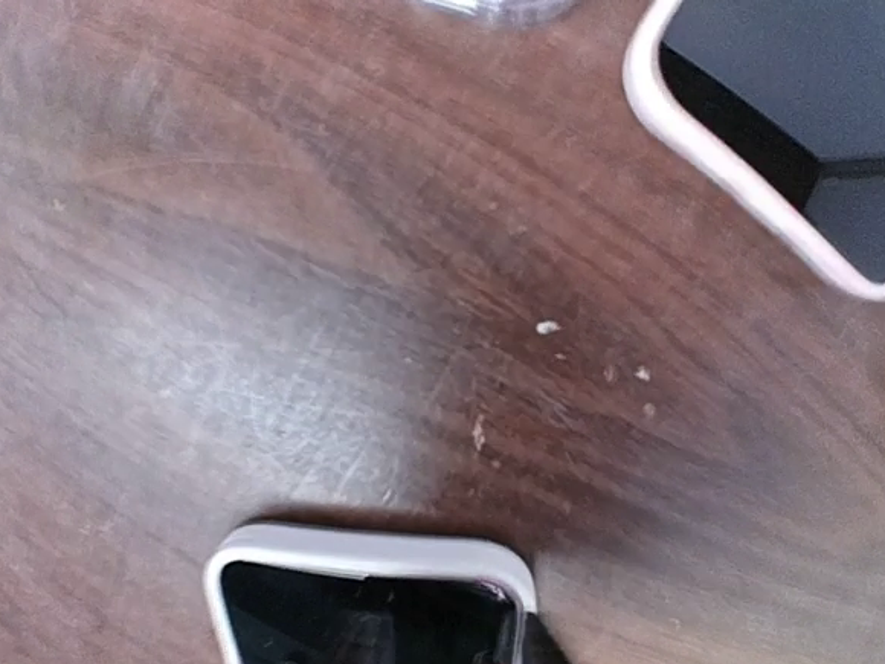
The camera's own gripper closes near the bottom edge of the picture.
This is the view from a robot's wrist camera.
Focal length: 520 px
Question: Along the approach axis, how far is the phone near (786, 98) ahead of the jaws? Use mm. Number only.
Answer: 23

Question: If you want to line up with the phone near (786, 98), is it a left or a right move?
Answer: right

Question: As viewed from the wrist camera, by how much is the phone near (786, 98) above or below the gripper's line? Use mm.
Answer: up by 103

